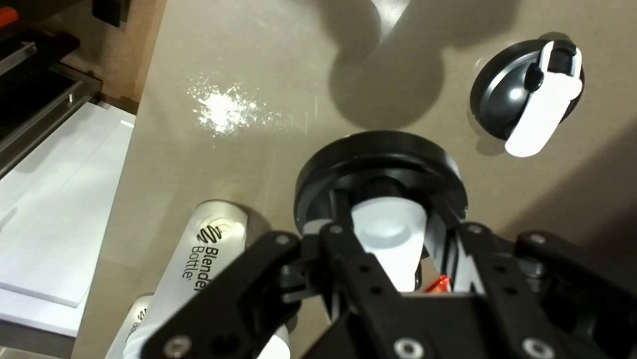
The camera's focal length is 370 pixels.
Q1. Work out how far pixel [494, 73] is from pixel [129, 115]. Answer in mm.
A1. 1317mm

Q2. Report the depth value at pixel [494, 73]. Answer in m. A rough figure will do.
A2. 0.33m

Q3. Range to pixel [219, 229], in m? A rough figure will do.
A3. 0.41m

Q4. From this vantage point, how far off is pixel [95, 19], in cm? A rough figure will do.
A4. 125cm

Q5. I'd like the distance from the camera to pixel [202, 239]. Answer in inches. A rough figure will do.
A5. 15in

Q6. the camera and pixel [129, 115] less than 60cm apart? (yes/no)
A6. No

